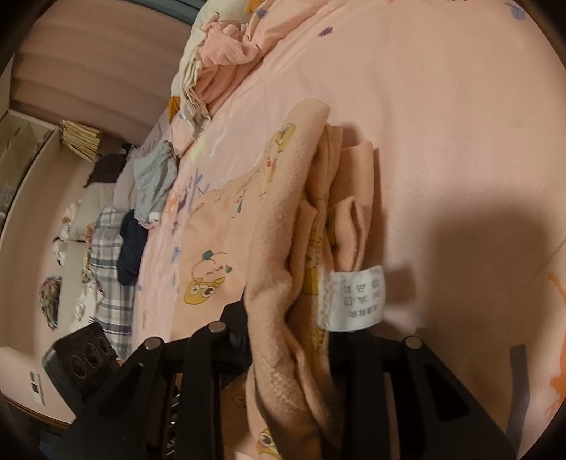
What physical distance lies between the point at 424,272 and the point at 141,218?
31.30 inches

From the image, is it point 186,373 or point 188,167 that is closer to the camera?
point 186,373

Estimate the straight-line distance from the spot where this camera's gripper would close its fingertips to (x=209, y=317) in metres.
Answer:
0.056

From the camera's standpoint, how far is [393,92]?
112 mm

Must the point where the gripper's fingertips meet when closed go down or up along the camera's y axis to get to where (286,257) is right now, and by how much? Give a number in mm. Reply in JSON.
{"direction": "up", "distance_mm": 26}

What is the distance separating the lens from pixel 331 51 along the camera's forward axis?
0.583 feet

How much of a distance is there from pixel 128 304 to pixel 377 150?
3.240 ft

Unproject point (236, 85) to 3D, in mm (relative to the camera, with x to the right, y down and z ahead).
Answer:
(-105, -324, 397)

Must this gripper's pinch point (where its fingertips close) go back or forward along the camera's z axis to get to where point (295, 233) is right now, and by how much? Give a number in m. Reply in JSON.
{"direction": "back", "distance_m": 0.041}

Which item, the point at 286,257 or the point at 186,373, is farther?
the point at 286,257

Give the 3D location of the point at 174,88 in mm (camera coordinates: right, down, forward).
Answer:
(-454, -592, 673)

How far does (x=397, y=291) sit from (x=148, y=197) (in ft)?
2.416

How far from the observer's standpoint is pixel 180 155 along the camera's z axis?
59.3cm

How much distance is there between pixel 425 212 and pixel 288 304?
0.246ft

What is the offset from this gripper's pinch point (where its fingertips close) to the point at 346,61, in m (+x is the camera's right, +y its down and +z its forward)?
(0.059, -0.199, 0.025)

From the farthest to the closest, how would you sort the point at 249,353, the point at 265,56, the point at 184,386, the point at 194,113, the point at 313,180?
the point at 194,113 → the point at 265,56 → the point at 313,180 → the point at 249,353 → the point at 184,386

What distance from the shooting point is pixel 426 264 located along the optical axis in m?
0.081

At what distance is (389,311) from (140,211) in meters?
0.796

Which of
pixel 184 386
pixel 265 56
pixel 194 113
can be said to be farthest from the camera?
pixel 194 113

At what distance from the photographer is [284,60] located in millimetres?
256

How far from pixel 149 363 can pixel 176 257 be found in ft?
1.083

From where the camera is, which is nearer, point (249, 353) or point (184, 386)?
point (184, 386)

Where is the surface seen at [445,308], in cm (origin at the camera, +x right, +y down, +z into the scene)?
(6.8, 3.3, 6.9)

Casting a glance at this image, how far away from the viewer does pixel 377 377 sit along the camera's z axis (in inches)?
2.09

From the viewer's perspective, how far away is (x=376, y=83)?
124 millimetres

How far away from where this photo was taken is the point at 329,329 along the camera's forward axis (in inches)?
3.08

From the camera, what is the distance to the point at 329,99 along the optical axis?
160 millimetres
